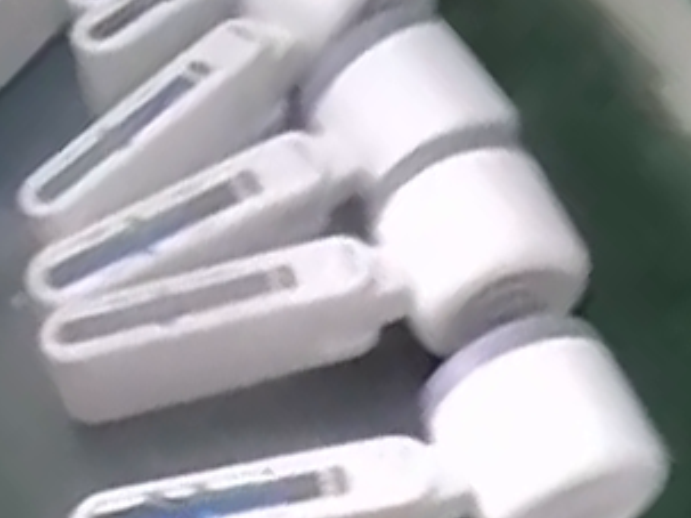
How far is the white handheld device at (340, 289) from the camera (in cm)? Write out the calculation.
Edges: (64, 399), (565, 216)
Physical size ≈ 16.7 cm
Size in pixels = √((565 − 64)² + (399 − 216)²) = 533 px
Focal length ≈ 1510 px
Distance from the camera = focal length × physical size ÷ size in pixels = 1510 × 16.7 ÷ 533 = 47.3 cm
